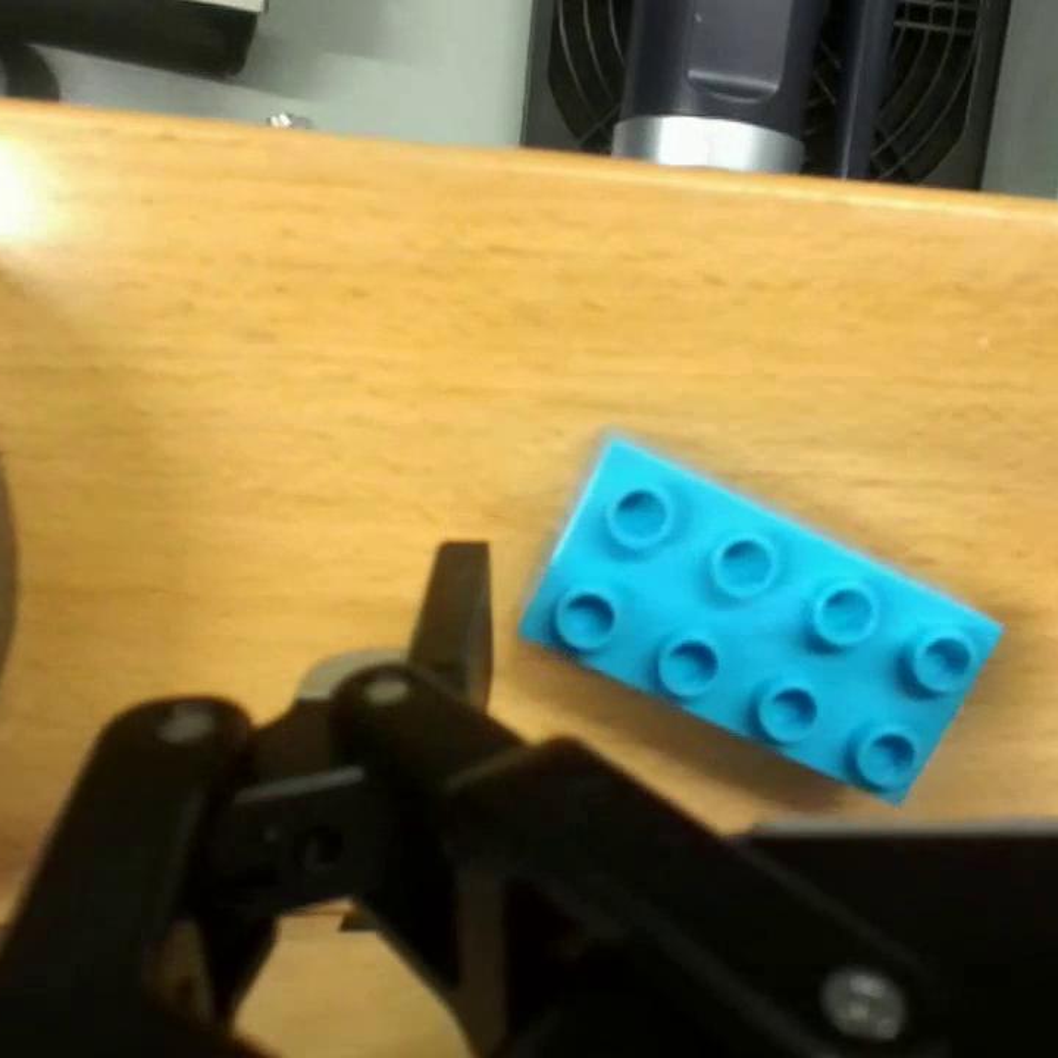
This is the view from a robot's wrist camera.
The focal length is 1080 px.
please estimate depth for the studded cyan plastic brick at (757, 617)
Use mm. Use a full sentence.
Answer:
From the viewpoint of this photo, the studded cyan plastic brick at (757, 617) is 164 mm away.
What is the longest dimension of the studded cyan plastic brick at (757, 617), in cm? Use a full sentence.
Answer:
A ruler laid along the studded cyan plastic brick at (757, 617) would read about 6.7 cm.
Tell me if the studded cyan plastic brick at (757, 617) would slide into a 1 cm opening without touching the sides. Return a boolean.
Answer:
false
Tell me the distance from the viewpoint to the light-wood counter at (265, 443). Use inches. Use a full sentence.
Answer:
In this image, the depth of the light-wood counter at (265, 443) is roughly 6.5 in.
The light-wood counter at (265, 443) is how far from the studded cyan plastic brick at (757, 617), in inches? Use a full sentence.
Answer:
The 3D distance between the studded cyan plastic brick at (757, 617) and the light-wood counter at (265, 443) comes to 3.1 in.
